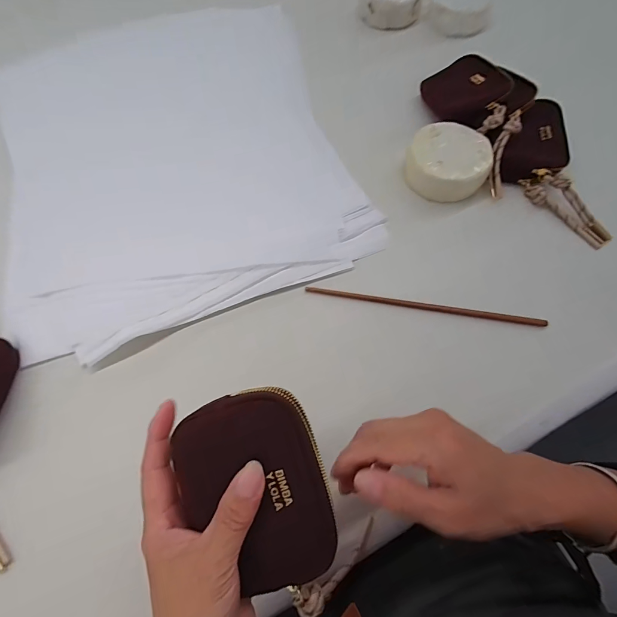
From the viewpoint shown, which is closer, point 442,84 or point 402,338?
point 402,338

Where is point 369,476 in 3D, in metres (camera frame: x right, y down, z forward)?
(0.037, 0.103, 0.215)

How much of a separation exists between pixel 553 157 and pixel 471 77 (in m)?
0.153

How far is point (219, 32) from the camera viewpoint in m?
0.635

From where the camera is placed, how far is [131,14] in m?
0.626

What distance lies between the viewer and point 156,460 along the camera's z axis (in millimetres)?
217

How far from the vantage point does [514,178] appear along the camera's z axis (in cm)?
43.2

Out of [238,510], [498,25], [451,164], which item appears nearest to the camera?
[238,510]

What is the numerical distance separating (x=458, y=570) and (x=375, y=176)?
0.423 m

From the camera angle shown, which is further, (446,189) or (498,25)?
(498,25)

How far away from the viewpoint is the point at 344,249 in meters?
0.396

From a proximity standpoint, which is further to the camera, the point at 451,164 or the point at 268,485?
the point at 451,164

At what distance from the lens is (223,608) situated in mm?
182

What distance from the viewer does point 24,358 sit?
1.134ft

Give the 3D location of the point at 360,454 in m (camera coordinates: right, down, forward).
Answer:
(0.033, 0.094, 0.225)

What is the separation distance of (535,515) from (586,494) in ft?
0.146

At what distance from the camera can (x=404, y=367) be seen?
401mm

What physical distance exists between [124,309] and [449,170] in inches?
14.96

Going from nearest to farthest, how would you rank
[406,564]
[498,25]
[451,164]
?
[406,564], [451,164], [498,25]

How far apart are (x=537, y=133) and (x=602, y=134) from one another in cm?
9.9

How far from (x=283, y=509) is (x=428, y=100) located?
52.2cm

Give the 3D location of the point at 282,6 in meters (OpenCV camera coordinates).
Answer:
(-0.044, -0.512, 0.595)

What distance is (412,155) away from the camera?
0.413m
